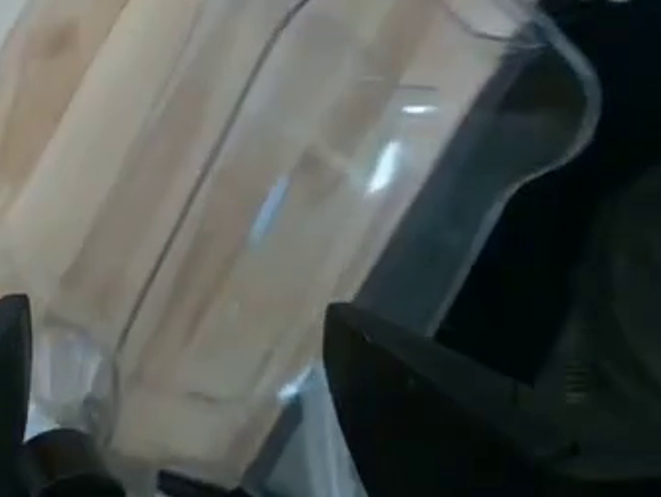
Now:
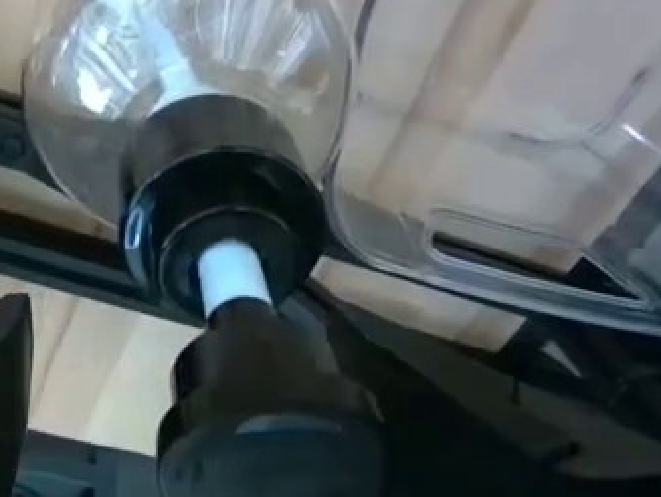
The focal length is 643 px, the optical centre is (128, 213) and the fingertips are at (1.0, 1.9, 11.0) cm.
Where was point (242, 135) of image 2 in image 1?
[84, 464]
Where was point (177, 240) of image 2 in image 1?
out of view
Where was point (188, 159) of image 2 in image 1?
[57, 480]
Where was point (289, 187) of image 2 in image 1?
[111, 490]
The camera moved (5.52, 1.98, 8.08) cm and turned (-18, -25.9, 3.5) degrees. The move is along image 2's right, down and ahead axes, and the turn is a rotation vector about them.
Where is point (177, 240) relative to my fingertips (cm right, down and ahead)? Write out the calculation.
Match in image 1: out of view, so can't triangulate
Depth by eye ≈ 10.9 cm
Right of the camera = (x − centre x) × depth ÷ focal length = (177 − 128) × 10.9 ÷ 643 = 0.8 cm
Down from the camera = (y − centre y) × depth ÷ focal length = (240 − 213) × 10.9 ÷ 643 = 0.5 cm
From the fingertips = (right, down, depth) − fingertips = (0.8, 0.5, 10.9) − (1.0, 1.9, 11.0) = (-0.2, -1.4, -0.1) cm
Between the fingers? maybe
